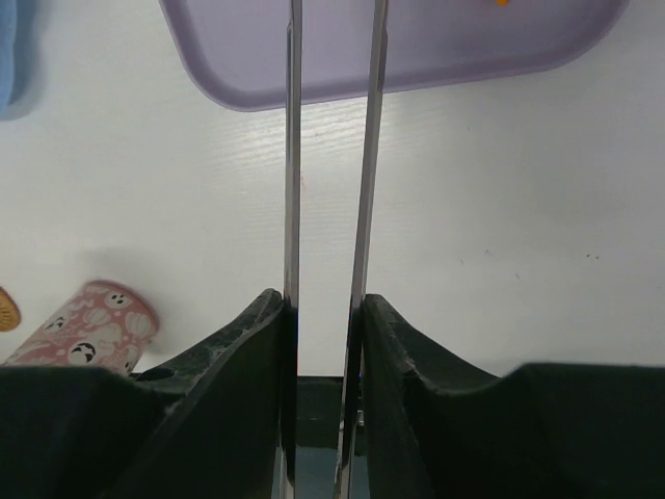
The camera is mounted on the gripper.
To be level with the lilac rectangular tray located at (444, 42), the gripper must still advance 5.1 inches.
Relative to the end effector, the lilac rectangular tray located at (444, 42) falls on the right.
